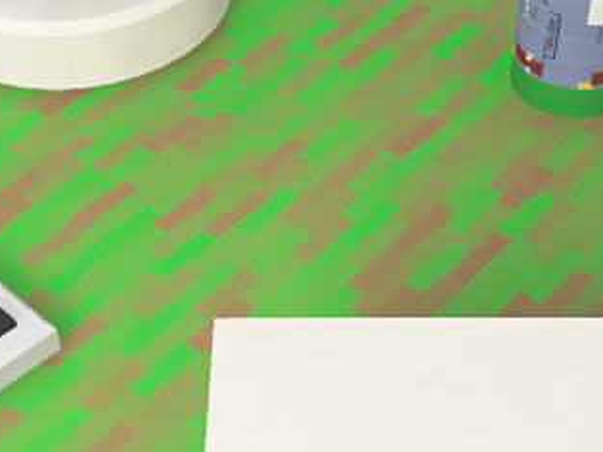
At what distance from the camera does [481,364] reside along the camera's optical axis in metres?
0.38

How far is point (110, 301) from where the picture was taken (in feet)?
1.75

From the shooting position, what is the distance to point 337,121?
60.5cm

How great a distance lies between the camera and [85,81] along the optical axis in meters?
0.62

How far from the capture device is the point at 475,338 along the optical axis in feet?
1.26

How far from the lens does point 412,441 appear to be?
361 millimetres

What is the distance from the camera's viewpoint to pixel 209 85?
62.4 centimetres

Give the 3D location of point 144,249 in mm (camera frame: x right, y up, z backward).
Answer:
(-59, -9, -553)

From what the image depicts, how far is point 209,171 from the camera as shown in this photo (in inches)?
23.01

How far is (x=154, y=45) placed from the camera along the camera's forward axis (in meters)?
0.62
